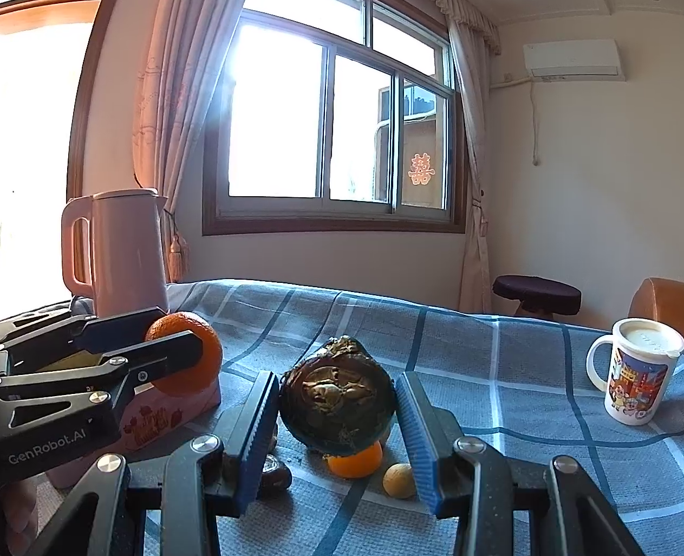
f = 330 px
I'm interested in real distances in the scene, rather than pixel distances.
the spot at (522, 70) distance from the spot at (471, 101):
2.2 ft
the spot at (304, 480) depth from viewpoint:
0.7 ft
depth to the spot at (368, 440):
0.3 ft
est. distance the spot at (492, 193) to the spot at (462, 265):
2.1 ft
lens-to-spot at (492, 193) distance:
7.9 ft
camera-to-spot at (462, 265) distance:
7.9 ft
